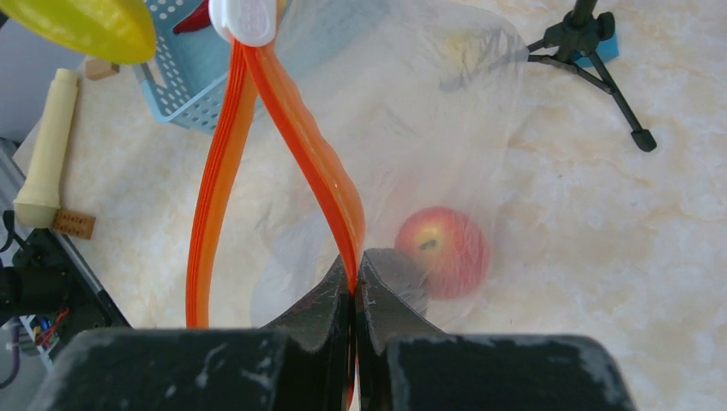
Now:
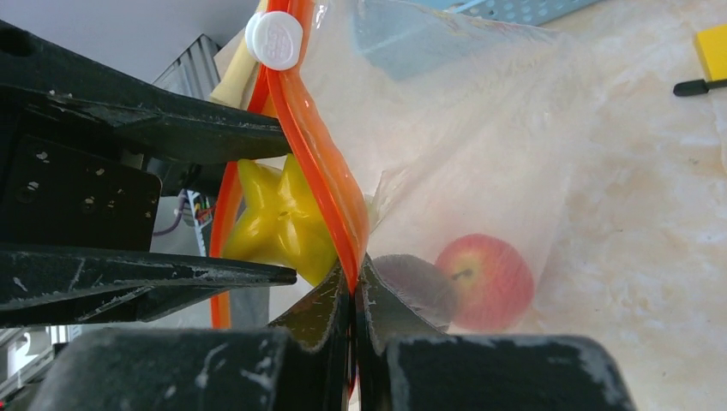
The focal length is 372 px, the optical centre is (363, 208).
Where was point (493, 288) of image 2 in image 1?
hidden
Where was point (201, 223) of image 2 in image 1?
[47, 347]
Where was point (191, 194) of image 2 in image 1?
[25, 319]
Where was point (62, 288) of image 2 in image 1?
moved
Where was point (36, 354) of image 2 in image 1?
out of view
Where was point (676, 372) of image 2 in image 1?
[518, 315]
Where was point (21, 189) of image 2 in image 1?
moved
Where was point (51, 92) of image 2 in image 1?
moved
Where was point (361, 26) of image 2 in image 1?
[161, 93]
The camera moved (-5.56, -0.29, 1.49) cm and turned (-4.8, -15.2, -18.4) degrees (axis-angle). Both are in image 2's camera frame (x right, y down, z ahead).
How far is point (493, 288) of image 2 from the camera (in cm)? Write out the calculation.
In image 1: hidden, so can't triangulate
Depth ≈ 35.7 cm
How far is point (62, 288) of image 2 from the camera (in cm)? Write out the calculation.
In image 1: it moved, so can't triangulate
Depth ≈ 9.2 cm
